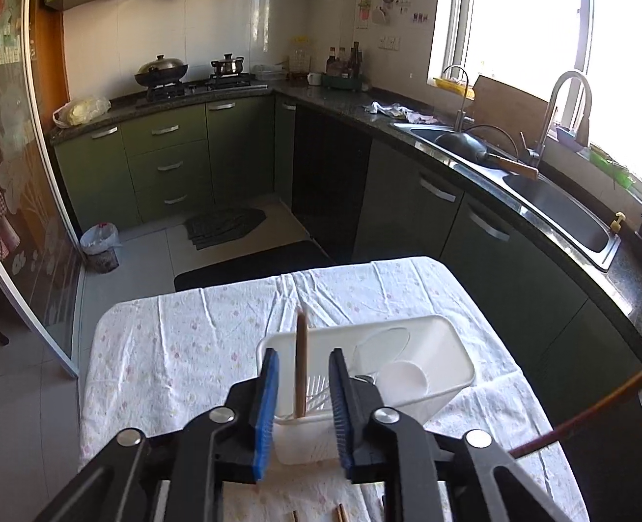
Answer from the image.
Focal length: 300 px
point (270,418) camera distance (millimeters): 84
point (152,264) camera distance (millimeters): 1479
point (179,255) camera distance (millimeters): 1555
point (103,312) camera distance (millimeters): 1191
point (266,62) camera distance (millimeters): 1838
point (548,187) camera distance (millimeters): 801
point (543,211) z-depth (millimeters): 828
